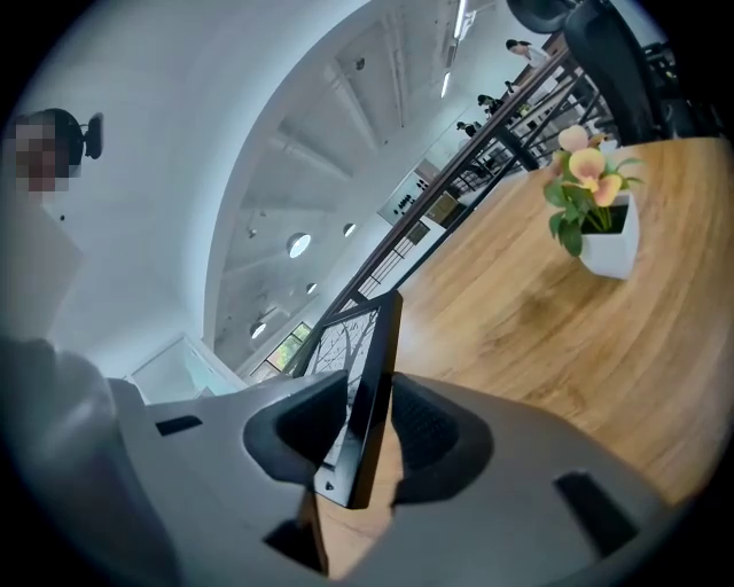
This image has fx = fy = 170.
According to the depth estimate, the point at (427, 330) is 0.39 metres from the camera.
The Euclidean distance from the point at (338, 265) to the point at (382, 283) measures 1.83 metres.
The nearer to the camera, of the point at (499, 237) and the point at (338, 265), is the point at (499, 237).
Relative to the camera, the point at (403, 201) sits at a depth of 6.10 metres.
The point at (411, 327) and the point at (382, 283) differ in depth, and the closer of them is the point at (411, 327).
